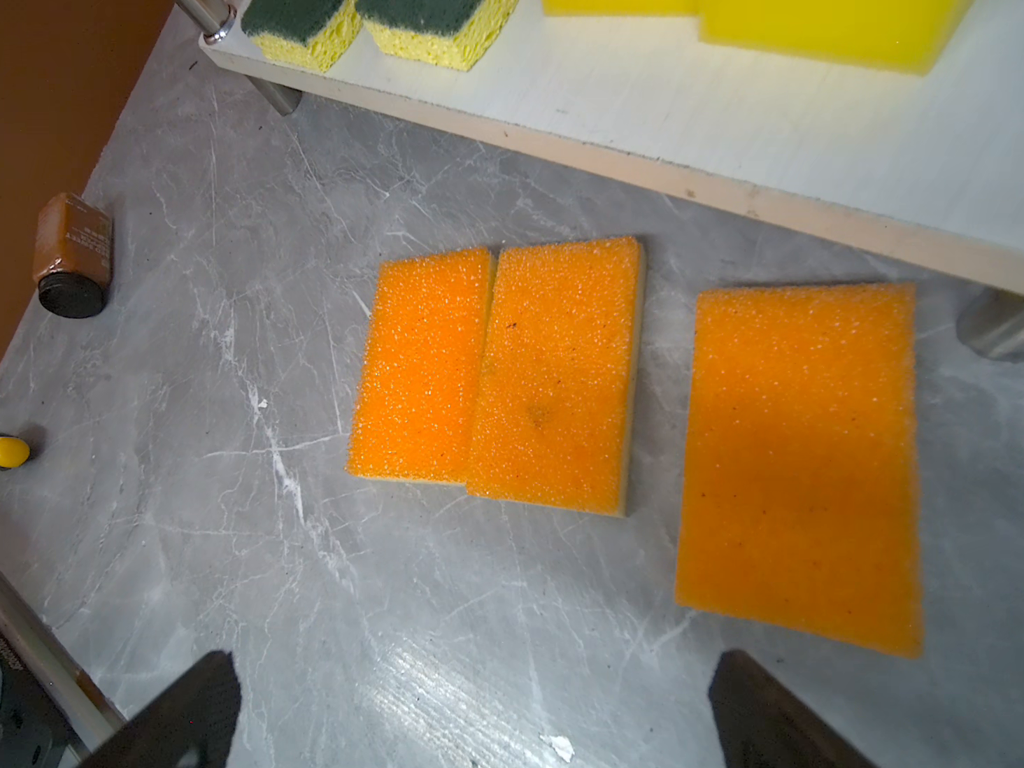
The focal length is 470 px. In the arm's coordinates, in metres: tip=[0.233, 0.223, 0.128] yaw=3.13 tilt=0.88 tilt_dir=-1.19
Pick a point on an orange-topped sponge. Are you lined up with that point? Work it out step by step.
Orange-topped sponge: at (797, 537)
Spot straight below the gripper: (595, 623)
Gap right in the image ~ 0.074 m
Gap up in the image ~ 0.029 m
Image right, in the arm's axes = (cos(yaw), sin(yaw)) = (cos(3.13), sin(3.13)) = (-1.000, 0.012)
Image up, in the arm's axes = (-sin(yaw), cos(yaw)) = (-0.012, -1.000)
Move = gap right * image right + gap up * image up = 0.074 * (-1.000, 0.012) + 0.029 * (-0.012, -1.000) = (-0.074, -0.028) m
Target = tip + move = (0.233, 0.223) + (-0.074, -0.028) = (0.159, 0.195) m
Distance to move = sqrt((-0.074)**2 + (-0.028)**2) = 0.079 m
Lined up (within 0.02 m)? 0.079 >= 0.02, so no
